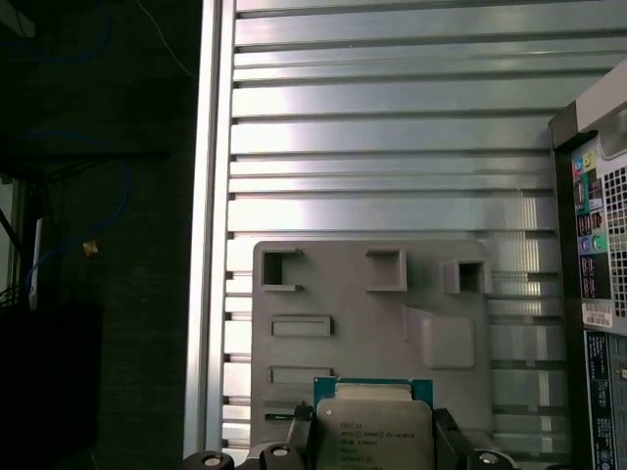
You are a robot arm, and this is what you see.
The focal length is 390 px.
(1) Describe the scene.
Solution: A gripper at the bottom holds a square processor chip over a grey plastic tray with raised parts. The tray sits on a shiny grooved metal surface, with part of a computer case on the right. The left side is dark, with a blue cable visible.
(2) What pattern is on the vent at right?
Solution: A grid of small holes
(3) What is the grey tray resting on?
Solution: A grooved metal surface
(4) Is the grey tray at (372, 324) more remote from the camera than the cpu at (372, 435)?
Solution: Yes.
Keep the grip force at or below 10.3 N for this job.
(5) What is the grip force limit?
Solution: 10.3 N
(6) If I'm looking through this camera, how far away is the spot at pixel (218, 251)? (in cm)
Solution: 38.4 centimeters.
